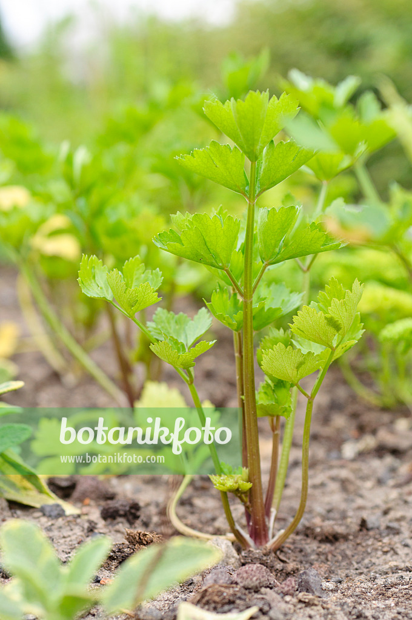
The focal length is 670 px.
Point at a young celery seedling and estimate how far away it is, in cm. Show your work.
Position in the image: (247, 293)
Edge pixels: (234, 101), (259, 544)
Span in pixels = √((259 - 234)² + (544 - 101)²) = 444 px
Actual span ≈ 19.9 cm
Distance from the camera = focal length × actual span / span in pixels = 670 × 19.9 / 444 = 30.0 cm
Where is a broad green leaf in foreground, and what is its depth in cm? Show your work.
Position in the image: (156, 571)
Edge pixels: (102, 599), (208, 545)
Span in pixels = √((208 - 102)² + (599 - 545)²) = 119 px
Actual span ≈ 4.2 cm
Distance from the camera = focal length × actual span / span in pixels = 670 × 4.2 / 119 = 23.6 cm
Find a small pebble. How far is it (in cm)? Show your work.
Position in the image: (254, 576)
Edge pixels: (234, 574), (275, 579)
Span in pixels = √((275 - 234)² + (579 - 574)²) = 41 px
Actual span ≈ 1.9 cm
Distance from the camera = focal length × actual span / span in pixels = 670 × 1.9 / 41 = 31.0 cm
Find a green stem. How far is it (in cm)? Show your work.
Position in the image: (249, 376)
Edge pixels: (252, 161), (255, 543)
Span in pixels = √((255 - 252)² + (543 - 161)²) = 382 px
Actual span ≈ 18.2 cm
Distance from the camera = focal length × actual span / span in pixels = 670 × 18.2 / 382 = 31.9 cm
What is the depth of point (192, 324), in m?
0.33
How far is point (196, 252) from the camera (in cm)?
29.2
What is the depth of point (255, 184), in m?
0.29
